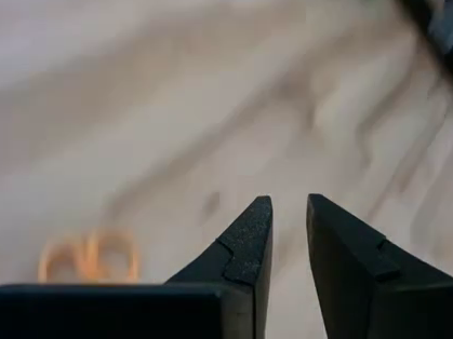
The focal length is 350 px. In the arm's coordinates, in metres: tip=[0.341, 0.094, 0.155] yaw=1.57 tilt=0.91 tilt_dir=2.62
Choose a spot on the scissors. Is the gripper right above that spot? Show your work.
Scissors: pixel (79, 248)
Spot straight below the gripper: (143, 258)
Error right in the image ≈ -0.041 m
Error up in the image ≈ 0.004 m
Image right, in the arm's axes = (cos(yaw), sin(yaw)) = (cos(1.57), sin(1.57)) = (0.001, 1.000)
Image up, in the arm's axes = (-sin(yaw), cos(yaw)) = (-1.000, 0.001)
Move = error right * image right + error up * image up = -0.041 * (0.001, 1.000) + 0.004 * (-1.000, 0.001) = (-0.004, -0.041) m
New position = tip + move = (0.341, 0.094) + (-0.004, -0.041) = (0.337, 0.053) m
Distance to move = sqrt((-0.004)^2 + (-0.041)^2) = 0.041 m
Lined up (within 0.02 m)? 0.041 >= 0.02, so no
